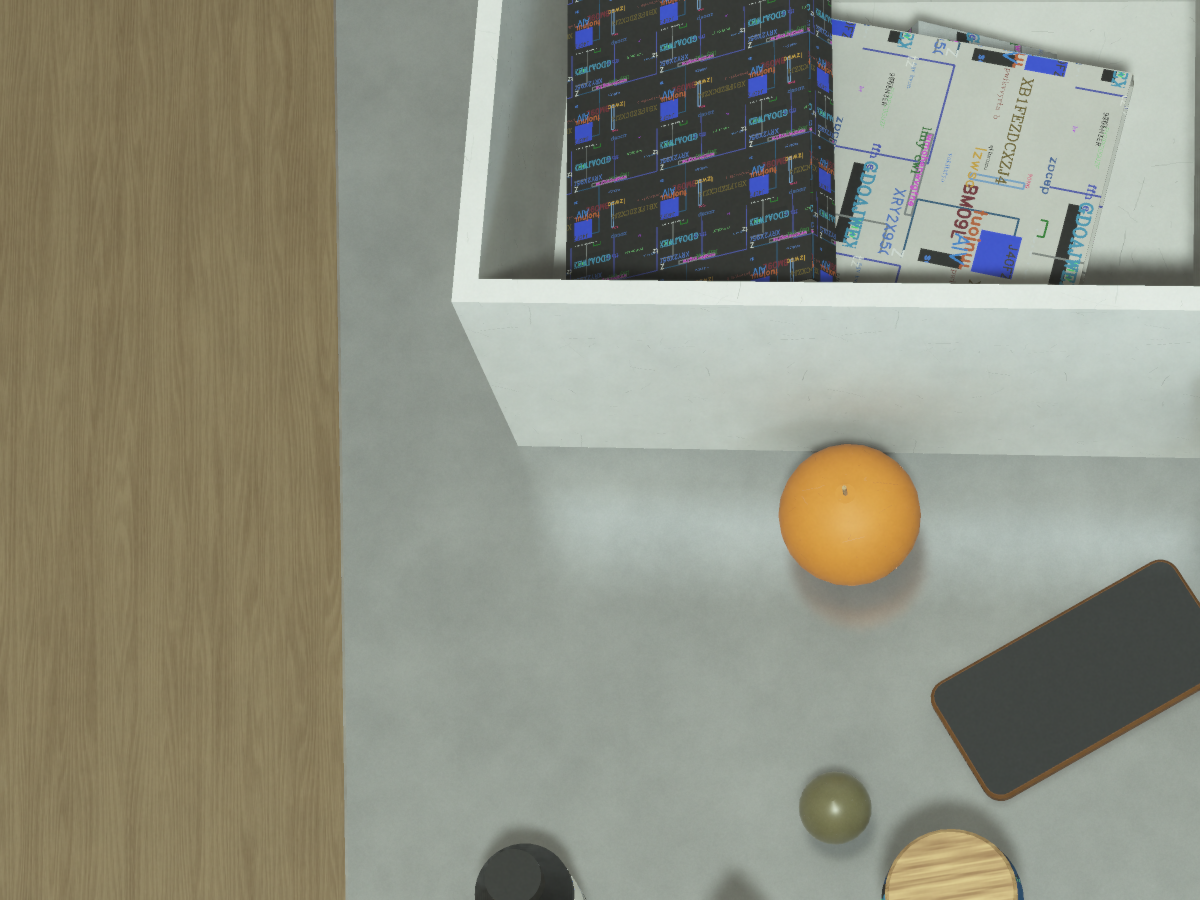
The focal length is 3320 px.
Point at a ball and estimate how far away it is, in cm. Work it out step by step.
Pixel: (835, 808)
Edges: (799, 808), (871, 808)
Size in pixels = 871 - 799 = 72 px
Real size ≈ 3.9 cm
Depth = focal length · real size / size in pixels = 3320 · 3.9 / 72 = 179.8 cm
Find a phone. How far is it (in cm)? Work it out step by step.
Pixel: (1075, 681)
Edges: (1047, 621), (1114, 738)
Size in pixels = √((1114 - 1047)² + (738 - 621)²) = 135 px
Real size ≈ 7.5 cm
Depth = focal length · real size / size in pixels = 3320 · 7.5 / 135 = 184.4 cm
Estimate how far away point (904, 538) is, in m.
1.830
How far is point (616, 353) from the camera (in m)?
1.784
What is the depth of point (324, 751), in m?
2.698
